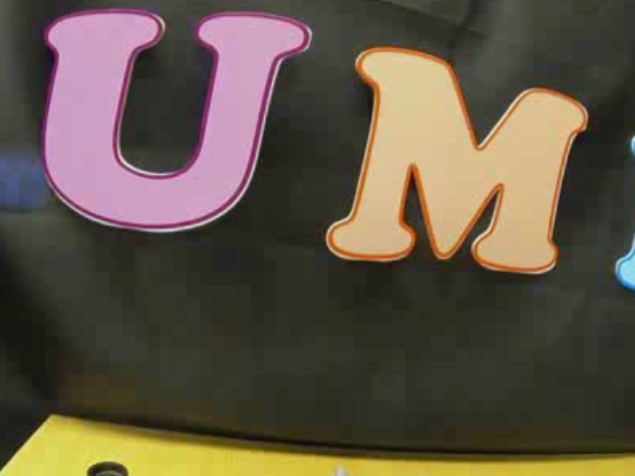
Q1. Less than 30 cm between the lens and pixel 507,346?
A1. No

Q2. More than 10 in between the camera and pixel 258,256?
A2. Yes

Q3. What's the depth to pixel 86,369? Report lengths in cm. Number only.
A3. 62.3

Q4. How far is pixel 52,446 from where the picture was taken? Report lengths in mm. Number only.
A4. 552

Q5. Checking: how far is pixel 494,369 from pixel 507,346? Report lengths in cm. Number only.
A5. 4.0

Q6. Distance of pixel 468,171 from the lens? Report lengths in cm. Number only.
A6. 60.6

